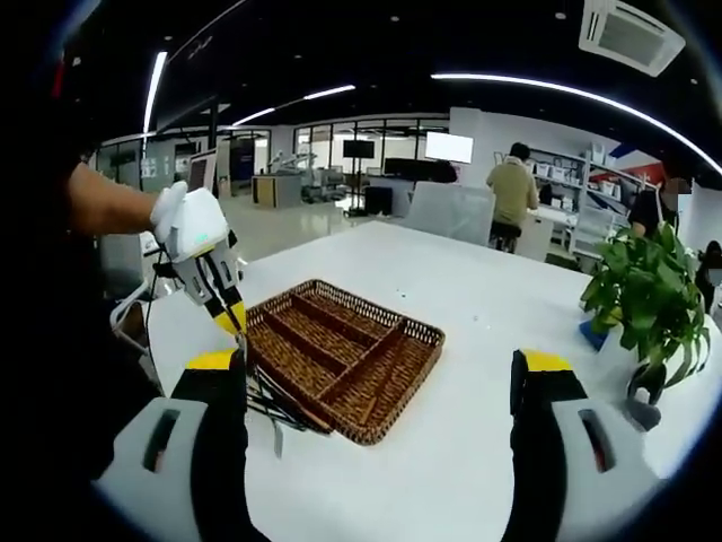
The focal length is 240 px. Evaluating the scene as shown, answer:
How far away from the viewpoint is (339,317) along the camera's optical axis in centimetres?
46.5

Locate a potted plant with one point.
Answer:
(649, 295)

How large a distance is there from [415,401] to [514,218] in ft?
7.40

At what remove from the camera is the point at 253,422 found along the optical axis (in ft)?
0.83

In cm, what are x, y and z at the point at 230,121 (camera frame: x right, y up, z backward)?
(-407.2, 371.3, -515.9)

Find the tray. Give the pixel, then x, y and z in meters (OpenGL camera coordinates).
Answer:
[420, 335], at (0.093, -0.168, -0.453)

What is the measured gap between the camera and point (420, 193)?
126.3cm

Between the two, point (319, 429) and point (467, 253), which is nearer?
point (319, 429)

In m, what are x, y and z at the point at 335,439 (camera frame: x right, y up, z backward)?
(-0.053, -0.261, -0.253)

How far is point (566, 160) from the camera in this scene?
3.75 metres

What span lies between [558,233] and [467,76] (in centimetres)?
290.6

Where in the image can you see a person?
[513,192]

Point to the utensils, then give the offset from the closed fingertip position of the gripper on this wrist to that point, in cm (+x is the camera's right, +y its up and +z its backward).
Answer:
[276, 409], offset (-16.0, -18.7, -15.9)

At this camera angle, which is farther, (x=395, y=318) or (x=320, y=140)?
(x=320, y=140)

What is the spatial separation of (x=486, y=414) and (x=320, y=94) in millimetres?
5953

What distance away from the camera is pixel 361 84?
4.30 m

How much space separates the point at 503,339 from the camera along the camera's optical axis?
0.46 meters

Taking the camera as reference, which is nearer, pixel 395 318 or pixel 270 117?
pixel 395 318

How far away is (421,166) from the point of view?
501.5 cm

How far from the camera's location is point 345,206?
5416mm

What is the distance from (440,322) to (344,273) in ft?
1.11
